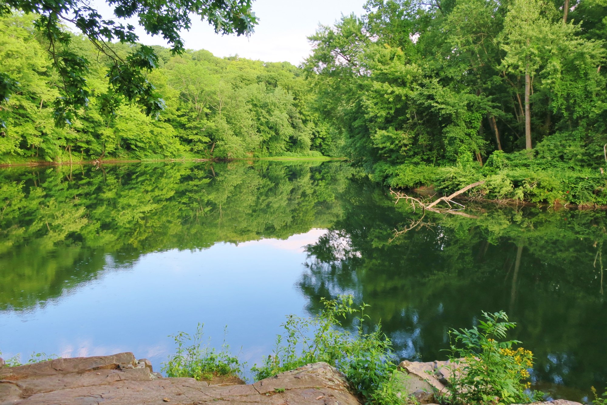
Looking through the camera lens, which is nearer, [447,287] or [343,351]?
[343,351]

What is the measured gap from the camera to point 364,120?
26.2 meters

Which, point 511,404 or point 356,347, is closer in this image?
point 511,404

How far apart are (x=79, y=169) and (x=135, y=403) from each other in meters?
36.7

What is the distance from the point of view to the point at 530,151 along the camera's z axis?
18.9 m

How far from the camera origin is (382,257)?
11070 millimetres

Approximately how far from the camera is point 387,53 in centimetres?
2275

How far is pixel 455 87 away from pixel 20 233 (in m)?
21.1

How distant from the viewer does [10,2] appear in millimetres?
4809

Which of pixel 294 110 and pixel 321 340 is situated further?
pixel 294 110

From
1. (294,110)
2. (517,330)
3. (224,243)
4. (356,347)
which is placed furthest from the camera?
(294,110)

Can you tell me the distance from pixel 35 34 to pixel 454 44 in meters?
35.5

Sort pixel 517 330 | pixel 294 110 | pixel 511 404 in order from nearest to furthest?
pixel 511 404 → pixel 517 330 → pixel 294 110

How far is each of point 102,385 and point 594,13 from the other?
74.9ft

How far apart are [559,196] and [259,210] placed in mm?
13359

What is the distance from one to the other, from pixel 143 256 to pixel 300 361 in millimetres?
7368

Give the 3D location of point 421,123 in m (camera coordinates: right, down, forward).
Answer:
(7.02, -4.69, 23.44)

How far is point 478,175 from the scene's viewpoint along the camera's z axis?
19.0m

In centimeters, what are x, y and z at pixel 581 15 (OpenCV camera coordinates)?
(1288, -865, 1819)

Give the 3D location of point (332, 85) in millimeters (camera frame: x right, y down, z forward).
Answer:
(2200, -8941, 30109)

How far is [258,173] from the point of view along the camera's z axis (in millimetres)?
37688

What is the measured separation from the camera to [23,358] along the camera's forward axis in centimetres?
561

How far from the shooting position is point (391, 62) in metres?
22.5
